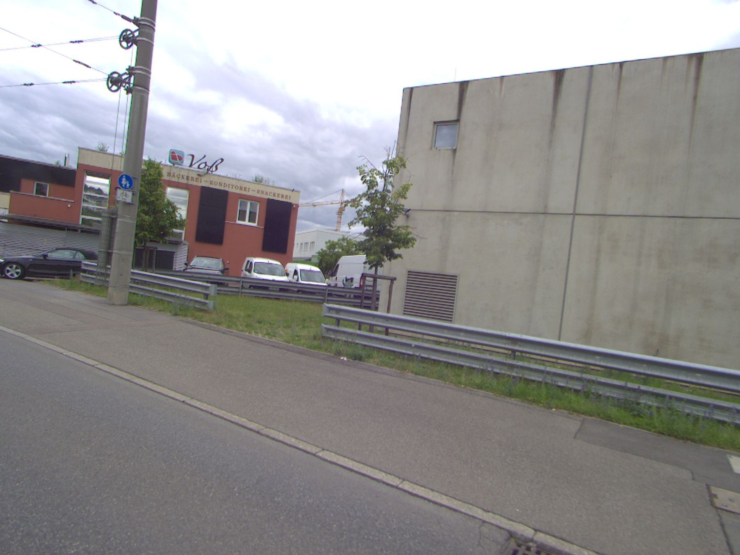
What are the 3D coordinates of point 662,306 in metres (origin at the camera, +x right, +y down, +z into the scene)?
(6.78, 0.65, 10.77)

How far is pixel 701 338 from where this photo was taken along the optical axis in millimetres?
10377

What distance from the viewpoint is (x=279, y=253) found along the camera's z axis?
104ft

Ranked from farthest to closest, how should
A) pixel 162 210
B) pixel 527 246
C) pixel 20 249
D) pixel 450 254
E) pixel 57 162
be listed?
pixel 57 162 > pixel 20 249 > pixel 162 210 > pixel 450 254 > pixel 527 246

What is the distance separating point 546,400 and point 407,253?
7584 mm

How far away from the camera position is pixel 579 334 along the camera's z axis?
11.5m

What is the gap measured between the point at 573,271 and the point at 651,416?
564cm

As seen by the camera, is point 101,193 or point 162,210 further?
point 101,193

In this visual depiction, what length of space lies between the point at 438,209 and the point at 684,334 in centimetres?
675

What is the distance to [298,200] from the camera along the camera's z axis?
32051 mm

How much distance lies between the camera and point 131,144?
1257 cm

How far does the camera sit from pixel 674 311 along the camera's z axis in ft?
34.9

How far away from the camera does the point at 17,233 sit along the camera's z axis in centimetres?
2298

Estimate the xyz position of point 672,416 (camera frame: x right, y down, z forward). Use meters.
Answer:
(4.10, 1.81, 6.27)

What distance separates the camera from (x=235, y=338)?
955 centimetres

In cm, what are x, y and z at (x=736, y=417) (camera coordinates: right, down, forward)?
(459, 169, 581)

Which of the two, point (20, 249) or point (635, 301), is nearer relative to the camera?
point (635, 301)

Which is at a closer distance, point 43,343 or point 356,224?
point 43,343

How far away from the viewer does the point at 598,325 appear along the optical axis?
11.4m

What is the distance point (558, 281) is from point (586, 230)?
1.38 metres

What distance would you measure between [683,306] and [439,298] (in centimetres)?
585

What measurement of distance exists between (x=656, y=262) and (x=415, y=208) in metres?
6.34

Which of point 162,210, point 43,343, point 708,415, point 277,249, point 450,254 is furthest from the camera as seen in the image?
point 277,249
